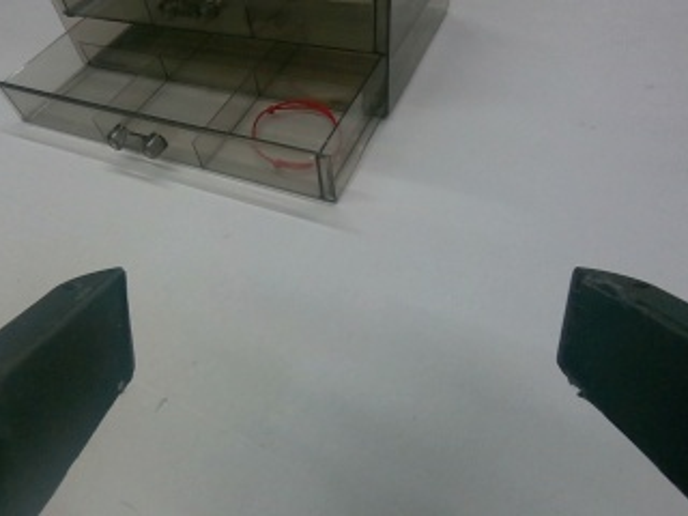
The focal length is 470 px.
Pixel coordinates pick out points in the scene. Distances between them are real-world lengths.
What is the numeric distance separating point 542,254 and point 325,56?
0.150 metres

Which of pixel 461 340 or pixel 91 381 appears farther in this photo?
pixel 461 340

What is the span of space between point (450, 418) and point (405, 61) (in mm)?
194

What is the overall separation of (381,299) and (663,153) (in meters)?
0.160

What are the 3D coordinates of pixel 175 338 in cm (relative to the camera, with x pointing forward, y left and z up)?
(18.6, 6.9, -3.3)

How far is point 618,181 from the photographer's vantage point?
22.9 centimetres

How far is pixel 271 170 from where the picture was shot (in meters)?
0.228

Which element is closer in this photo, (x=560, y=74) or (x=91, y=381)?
(x=91, y=381)

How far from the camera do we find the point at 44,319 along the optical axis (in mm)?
66

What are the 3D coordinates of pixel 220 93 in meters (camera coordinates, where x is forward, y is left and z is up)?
(0.292, 0.079, 0.105)

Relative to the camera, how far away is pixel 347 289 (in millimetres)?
198

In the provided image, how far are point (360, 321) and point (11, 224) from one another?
192 mm

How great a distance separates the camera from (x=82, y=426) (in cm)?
7.1

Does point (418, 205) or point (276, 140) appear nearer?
point (418, 205)

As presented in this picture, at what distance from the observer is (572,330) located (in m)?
0.091

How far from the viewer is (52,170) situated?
0.845 ft

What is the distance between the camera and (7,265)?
213 mm

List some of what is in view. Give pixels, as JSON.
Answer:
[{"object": "band", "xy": [293, 132]}]
